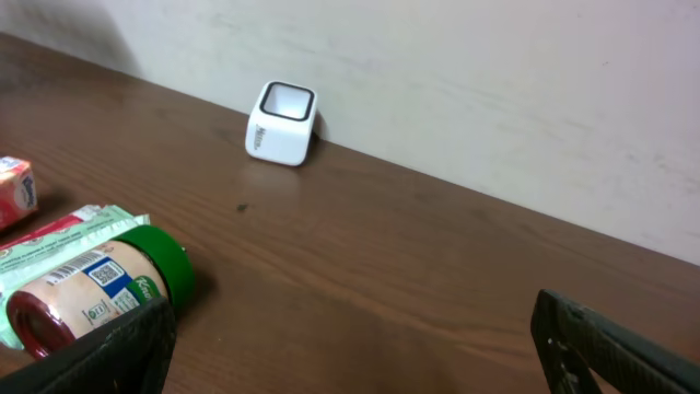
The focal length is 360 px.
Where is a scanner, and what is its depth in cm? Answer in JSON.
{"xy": [282, 124], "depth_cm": 47.4}
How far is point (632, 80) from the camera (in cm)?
47.7
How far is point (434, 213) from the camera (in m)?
0.494
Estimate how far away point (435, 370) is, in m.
0.282
